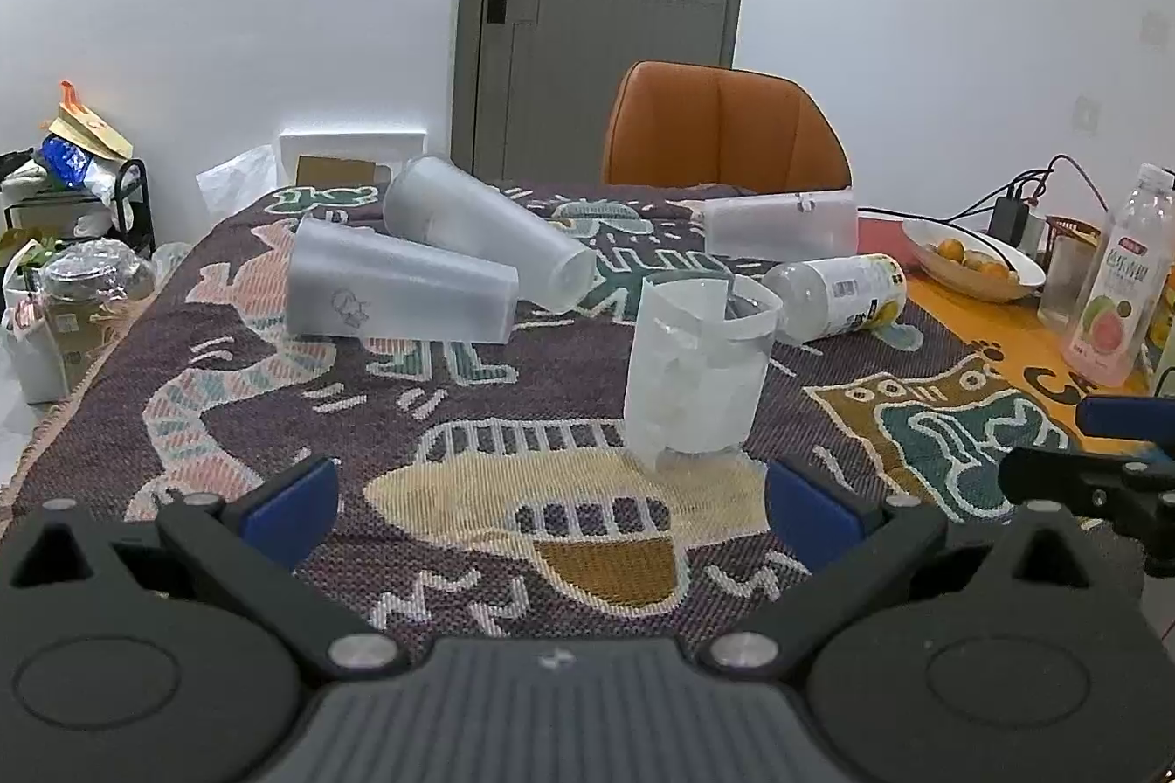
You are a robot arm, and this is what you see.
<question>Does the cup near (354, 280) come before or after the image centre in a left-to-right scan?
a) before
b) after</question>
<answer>a)</answer>
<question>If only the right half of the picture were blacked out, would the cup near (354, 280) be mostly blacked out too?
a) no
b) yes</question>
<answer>a)</answer>
